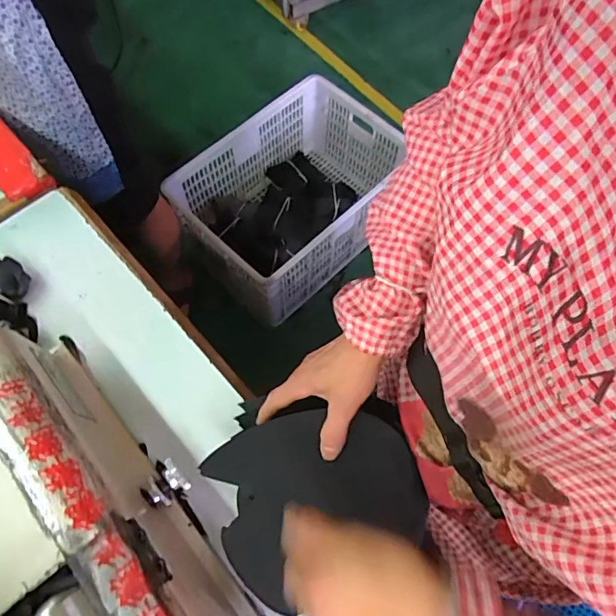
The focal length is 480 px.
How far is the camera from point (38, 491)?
37.2 centimetres

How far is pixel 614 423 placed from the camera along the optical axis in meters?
0.209

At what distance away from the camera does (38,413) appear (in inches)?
16.11

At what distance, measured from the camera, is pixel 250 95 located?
1.779 meters

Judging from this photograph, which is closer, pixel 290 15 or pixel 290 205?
pixel 290 205

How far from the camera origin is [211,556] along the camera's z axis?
1.544 ft

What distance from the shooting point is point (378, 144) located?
1.407 metres

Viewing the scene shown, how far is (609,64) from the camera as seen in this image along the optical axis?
0.676ft

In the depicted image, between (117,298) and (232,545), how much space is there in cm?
33.0

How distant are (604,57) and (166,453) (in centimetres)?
49.5

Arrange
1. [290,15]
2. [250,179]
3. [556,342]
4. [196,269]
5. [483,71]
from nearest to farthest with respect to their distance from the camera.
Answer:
[556,342], [483,71], [196,269], [250,179], [290,15]

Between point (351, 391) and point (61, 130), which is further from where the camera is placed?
point (61, 130)

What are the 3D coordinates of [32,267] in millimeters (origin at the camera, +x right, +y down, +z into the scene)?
(-344, -50, 601)

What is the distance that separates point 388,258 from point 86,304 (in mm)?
391

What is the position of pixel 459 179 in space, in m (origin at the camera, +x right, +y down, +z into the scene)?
(0.087, -0.074, 0.278)

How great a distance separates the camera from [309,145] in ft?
5.213

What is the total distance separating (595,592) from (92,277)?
1.923ft

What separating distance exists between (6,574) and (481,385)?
365mm

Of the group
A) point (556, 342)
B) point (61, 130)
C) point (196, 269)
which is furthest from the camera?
point (196, 269)

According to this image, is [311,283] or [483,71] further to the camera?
[311,283]

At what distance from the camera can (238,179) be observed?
1435mm

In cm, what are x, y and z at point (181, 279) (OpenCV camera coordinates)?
(-33.8, -7.7, 129.1)

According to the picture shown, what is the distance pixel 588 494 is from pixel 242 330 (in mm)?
1156
